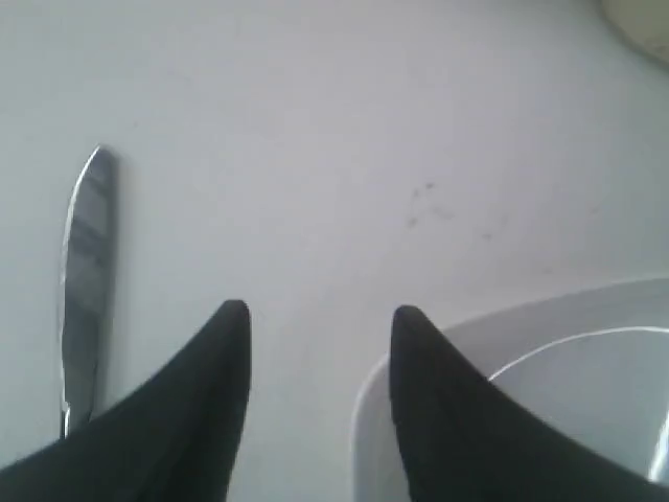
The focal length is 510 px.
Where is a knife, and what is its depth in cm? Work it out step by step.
Position in the image: (89, 241)
Edge pixels: (60, 289), (110, 294)
Size in the image = √((110 − 60)² + (294 − 289)²) = 50 px
Physical size ≈ 2.0 cm
Distance = focal length × physical size ÷ size in the image = 510 × 2.0 ÷ 50 = 20.4 cm
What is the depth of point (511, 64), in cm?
25.7
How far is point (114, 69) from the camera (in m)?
0.233
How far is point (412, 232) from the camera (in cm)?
23.3
